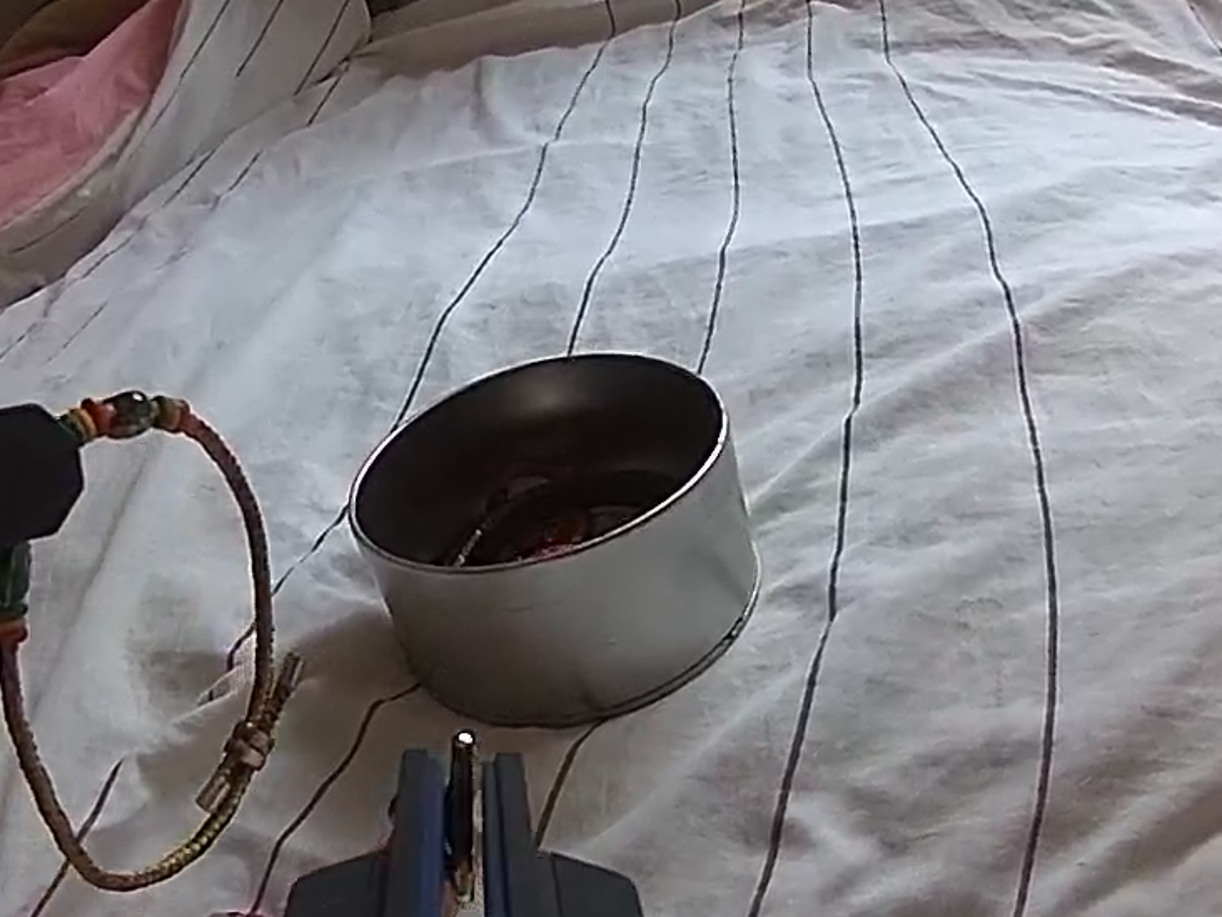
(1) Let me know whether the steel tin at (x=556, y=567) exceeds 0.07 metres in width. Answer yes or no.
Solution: Yes
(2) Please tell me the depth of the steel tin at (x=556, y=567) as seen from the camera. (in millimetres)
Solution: About 218 millimetres
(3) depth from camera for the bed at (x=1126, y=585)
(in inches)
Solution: About 7.9 inches
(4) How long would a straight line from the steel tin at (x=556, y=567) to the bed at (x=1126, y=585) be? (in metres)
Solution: About 0.133 metres
